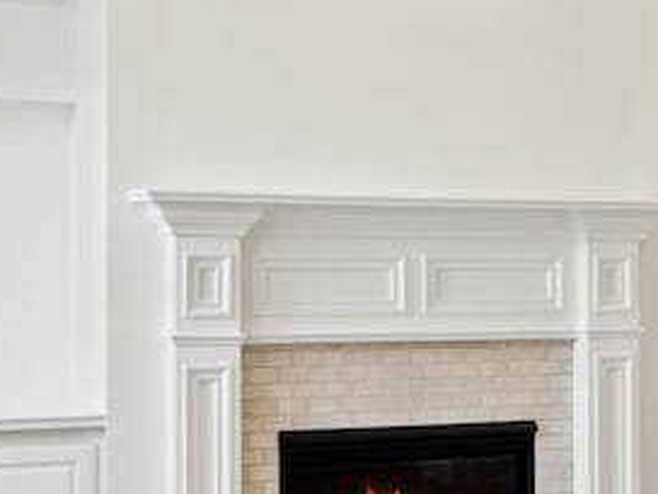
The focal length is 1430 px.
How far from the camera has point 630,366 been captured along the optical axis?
4749 millimetres

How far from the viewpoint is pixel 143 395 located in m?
4.28

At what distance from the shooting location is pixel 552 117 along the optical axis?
476cm

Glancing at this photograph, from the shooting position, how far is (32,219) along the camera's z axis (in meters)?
4.60

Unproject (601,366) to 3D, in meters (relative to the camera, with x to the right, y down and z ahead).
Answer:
(0.91, 0.40, 4.71)

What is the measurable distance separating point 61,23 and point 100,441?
53.7 inches

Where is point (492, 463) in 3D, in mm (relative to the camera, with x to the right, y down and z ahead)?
(540, 716, 4686)

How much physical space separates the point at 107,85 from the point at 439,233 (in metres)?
1.12

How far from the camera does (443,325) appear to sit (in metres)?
4.56

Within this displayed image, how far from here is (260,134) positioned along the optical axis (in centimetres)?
442

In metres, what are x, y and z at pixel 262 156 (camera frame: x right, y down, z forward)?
(-0.20, -0.28, 4.42)

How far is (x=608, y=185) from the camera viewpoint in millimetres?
4808

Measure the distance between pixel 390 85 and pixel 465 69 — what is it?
27 cm

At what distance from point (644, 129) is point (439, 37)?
32.0 inches

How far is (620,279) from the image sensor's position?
4733 mm

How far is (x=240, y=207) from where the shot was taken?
166 inches

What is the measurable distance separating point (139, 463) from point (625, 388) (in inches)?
64.5

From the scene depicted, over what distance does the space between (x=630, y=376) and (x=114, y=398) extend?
1.71 meters
